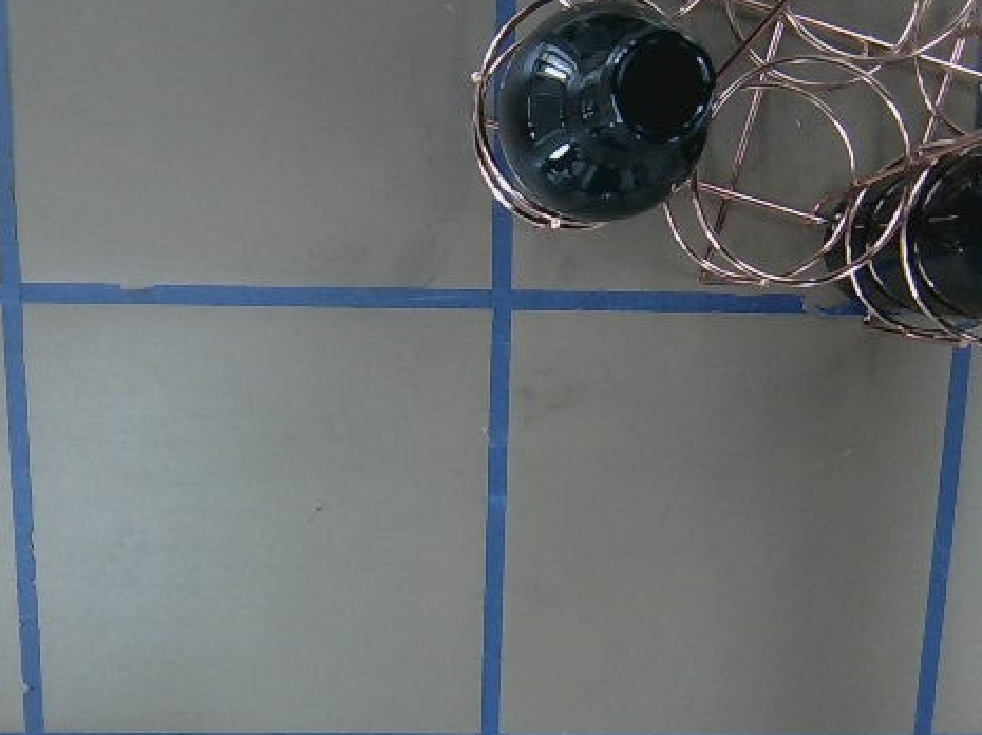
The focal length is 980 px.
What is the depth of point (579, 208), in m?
0.341
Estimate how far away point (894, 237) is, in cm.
40.8
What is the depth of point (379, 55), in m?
0.474
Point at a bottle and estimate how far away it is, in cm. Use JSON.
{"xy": [605, 93], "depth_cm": 24.0}
